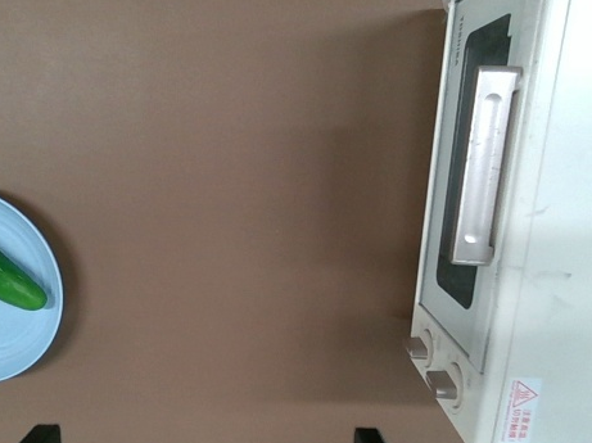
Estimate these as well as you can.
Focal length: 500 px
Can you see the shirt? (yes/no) no
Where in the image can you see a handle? (478, 163)
